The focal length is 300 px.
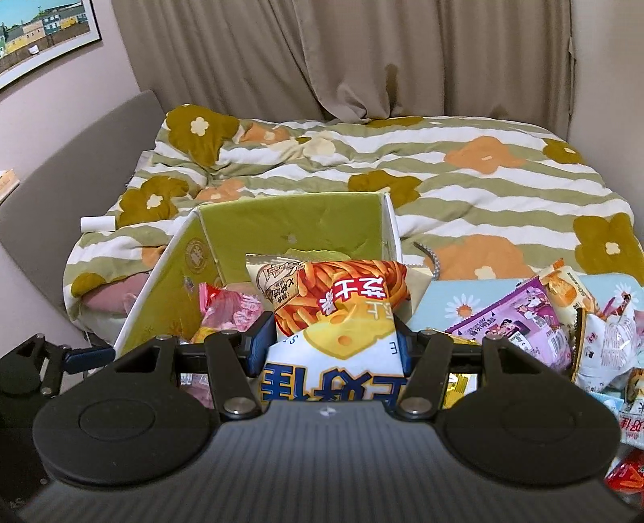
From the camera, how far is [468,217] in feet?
2.300

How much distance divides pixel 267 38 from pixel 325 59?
0.297 metres

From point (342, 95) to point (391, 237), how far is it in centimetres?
106.9

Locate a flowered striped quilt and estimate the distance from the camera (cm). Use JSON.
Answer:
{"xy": [463, 177], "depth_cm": 78.8}

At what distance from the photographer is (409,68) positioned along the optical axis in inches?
41.43

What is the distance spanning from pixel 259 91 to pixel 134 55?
75.2cm

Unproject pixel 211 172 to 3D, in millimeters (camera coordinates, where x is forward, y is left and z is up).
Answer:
(1064, 438, 287)

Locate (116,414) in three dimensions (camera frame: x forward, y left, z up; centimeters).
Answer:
(4.3, 4.3, -3.5)

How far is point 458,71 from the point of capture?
1067mm

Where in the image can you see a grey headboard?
(73, 169)

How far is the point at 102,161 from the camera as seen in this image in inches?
37.26

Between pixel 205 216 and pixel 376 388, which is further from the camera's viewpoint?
pixel 205 216

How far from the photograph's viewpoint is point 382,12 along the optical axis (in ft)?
2.896

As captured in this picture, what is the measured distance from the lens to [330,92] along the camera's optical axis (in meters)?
1.133

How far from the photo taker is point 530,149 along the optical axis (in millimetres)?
846

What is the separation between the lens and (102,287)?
666 mm

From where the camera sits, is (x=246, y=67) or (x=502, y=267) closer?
(x=502, y=267)

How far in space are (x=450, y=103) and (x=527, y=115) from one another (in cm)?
39.3

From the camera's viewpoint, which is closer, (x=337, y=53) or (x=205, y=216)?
(x=205, y=216)
